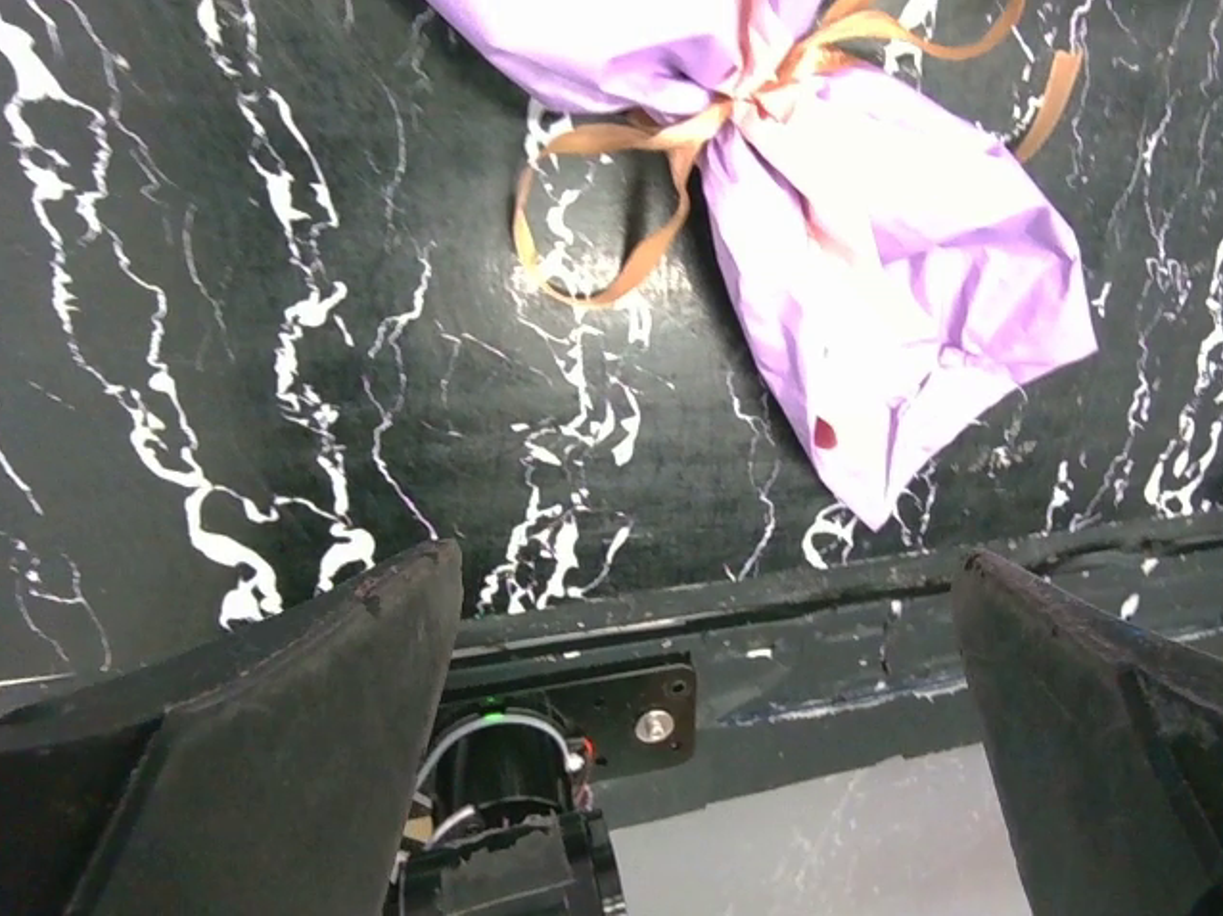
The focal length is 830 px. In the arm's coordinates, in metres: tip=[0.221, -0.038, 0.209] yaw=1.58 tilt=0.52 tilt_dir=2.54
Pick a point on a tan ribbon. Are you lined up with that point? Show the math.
Tan ribbon: pixel (692, 129)
Spot straight below the gripper: (551, 296)
Error right in the image ≈ 0.039 m
Error up in the image ≈ 0.063 m
Image right, in the arm's axes = (cos(yaw), sin(yaw)) = (cos(1.58), sin(1.58)) = (-0.009, 1.000)
Image up, in the arm's axes = (-sin(yaw), cos(yaw)) = (-1.000, -0.009)
Move = error right · image right + error up · image up = 0.039 · (-0.009, 1.000) + 0.063 · (-1.000, -0.009) = (-0.063, 0.038) m
Goal = tip + move = (0.221, -0.038) + (-0.063, 0.038) = (0.158, 0.000) m
Length of the move = √((-0.063)² + 0.038²) = 0.074 m
Lined up (within 0.02 m)? 0.074 ≥ 0.02, so no
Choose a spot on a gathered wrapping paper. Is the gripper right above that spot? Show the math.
Gathered wrapping paper: pixel (896, 250)
Spot straight below the gripper: (551, 296)
Error right in the image ≈ 0.112 m
Error up in the image ≈ 0.022 m
Image right, in the arm's axes = (cos(yaw), sin(yaw)) = (cos(1.58), sin(1.58)) = (-0.009, 1.000)
Image up, in the arm's axes = (-sin(yaw), cos(yaw)) = (-1.000, -0.009)
Move = error right · image right + error up · image up = 0.112 · (-0.009, 1.000) + 0.022 · (-1.000, -0.009) = (-0.023, 0.112) m
Goal = tip + move = (0.221, -0.038) + (-0.023, 0.112) = (0.198, 0.074) m
Length of the move = √((-0.023)² + 0.112²) = 0.114 m
Lined up (within 0.02 m)? 0.114 ≥ 0.02, so no
